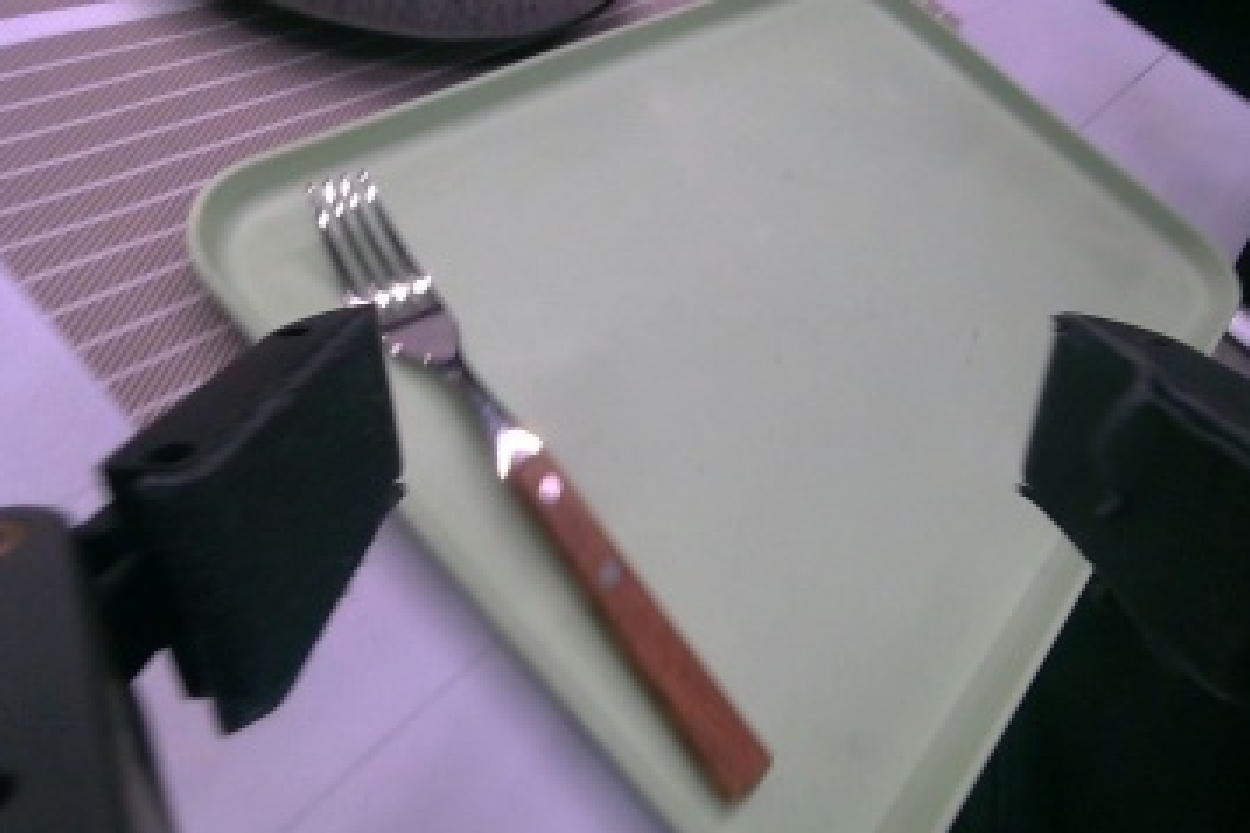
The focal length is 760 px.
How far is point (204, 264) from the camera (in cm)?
20.4
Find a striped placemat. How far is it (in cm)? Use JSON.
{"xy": [85, 124], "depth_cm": 22.9}
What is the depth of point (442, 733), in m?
0.176
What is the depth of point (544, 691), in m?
0.188
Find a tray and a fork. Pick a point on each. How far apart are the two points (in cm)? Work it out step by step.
Tray: pixel (761, 225), depth ≈ 29.5 cm
Fork: pixel (386, 281), depth ≈ 22.9 cm
Difference across the image ≈ 12.6 cm
Depth difference = 29.5 - 22.9 = 6.6 cm
Total distance = √(difference across the image² + depth difference²) = √(12.6² + 6.6²) = 14.2 cm
